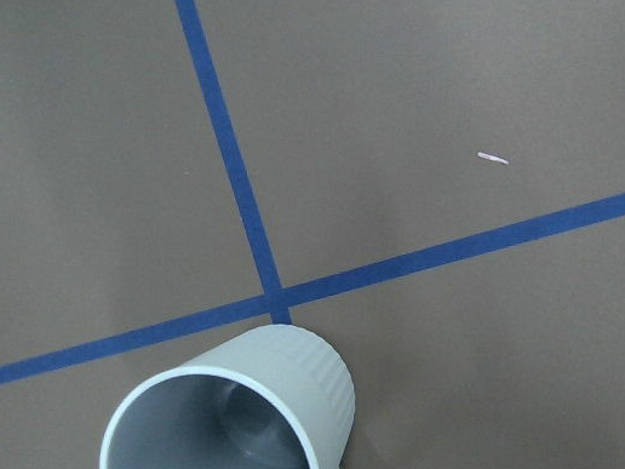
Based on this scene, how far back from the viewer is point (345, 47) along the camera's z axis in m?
0.276

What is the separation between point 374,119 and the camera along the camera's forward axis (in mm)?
274

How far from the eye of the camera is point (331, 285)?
0.923 ft

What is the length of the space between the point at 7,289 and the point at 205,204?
127mm

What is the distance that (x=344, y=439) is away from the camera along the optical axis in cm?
24.4

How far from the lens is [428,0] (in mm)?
267

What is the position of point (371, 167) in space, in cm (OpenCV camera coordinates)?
(2.9, -3.3, 27.5)

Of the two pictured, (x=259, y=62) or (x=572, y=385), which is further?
(x=259, y=62)

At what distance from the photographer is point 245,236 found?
11.42 inches

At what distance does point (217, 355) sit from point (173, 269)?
0.095 meters

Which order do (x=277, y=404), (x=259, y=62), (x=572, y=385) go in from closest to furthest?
(x=277, y=404) → (x=572, y=385) → (x=259, y=62)

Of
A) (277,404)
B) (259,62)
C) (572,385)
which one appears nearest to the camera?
(277,404)

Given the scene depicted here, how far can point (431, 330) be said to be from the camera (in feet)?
0.890

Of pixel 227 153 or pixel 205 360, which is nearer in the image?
pixel 205 360

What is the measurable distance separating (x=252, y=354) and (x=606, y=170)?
0.179 m

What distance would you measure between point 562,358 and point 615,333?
0.087ft

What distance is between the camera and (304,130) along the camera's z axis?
0.282 metres

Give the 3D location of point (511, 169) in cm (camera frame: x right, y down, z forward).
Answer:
(9.4, -3.1, 26.1)

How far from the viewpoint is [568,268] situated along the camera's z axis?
257mm

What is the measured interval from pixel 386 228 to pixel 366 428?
0.101 m

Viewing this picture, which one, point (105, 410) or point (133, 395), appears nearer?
point (133, 395)

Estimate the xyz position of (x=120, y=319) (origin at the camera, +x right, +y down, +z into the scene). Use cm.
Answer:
(-10.3, 4.6, 30.7)
